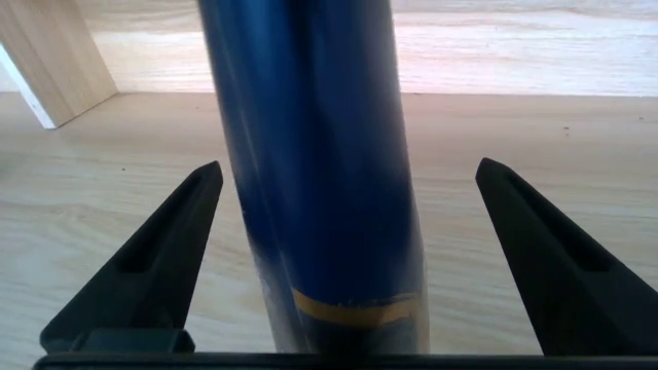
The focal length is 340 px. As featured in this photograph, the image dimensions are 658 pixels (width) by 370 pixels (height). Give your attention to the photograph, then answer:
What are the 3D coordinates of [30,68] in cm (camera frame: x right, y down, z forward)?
(-32.9, -13.0, 37.0)

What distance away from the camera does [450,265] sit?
19.2 centimetres

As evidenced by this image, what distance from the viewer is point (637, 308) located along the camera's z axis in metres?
0.068

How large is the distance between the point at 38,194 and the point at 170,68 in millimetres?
213

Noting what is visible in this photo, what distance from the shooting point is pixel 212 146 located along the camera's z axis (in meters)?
0.323

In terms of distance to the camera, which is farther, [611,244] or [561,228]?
[611,244]

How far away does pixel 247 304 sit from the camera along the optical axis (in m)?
0.184

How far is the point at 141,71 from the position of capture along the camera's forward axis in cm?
44.2

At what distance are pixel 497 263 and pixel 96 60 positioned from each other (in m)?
0.515

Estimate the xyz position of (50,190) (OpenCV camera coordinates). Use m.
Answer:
(-0.243, 0.004, 0.293)

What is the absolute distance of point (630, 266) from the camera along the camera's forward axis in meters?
0.182

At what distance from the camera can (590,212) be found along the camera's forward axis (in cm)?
21.5

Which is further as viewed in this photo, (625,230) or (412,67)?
(412,67)

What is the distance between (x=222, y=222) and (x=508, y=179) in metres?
0.187

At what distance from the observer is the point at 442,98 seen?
13.75 inches

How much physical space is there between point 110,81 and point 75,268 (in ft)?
1.123

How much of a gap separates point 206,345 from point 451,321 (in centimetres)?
12.4

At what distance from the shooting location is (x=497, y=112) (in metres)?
0.320

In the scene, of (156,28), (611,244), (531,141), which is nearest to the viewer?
(611,244)

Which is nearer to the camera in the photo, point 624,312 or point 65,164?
point 624,312

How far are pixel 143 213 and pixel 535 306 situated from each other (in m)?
0.255

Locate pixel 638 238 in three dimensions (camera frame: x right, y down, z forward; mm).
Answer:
(180, 31, 196)

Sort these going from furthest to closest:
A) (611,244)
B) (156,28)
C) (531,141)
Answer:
(156,28)
(531,141)
(611,244)
